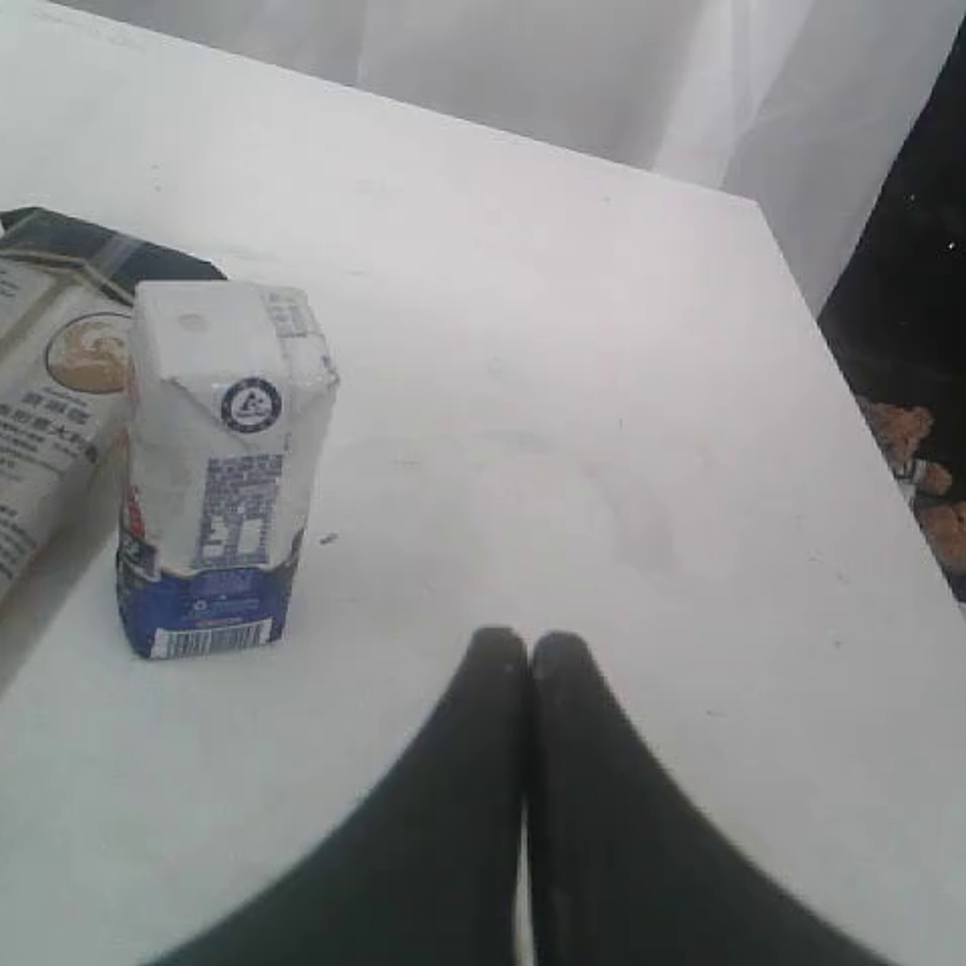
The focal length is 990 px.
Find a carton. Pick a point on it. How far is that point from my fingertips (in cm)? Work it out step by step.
Where the fingertips would meet: at (527, 704), depth ≈ 12.0 cm
Carton: at (220, 467), depth ≈ 24.8 cm
Ahead = object depth - fingertip depth = 24.8 - 12.0 = 12.8 cm
Right of the fingertips ≈ -7.7 cm
Down from the fingertips ≈ -2.5 cm
Straight-line distance = √(ahead² + right² + down²) = √(12.8² + (-7.7)² + (-2.5)²) = 15.1 cm
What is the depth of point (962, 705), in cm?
37.4
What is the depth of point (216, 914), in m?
0.241
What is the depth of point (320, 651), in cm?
30.9
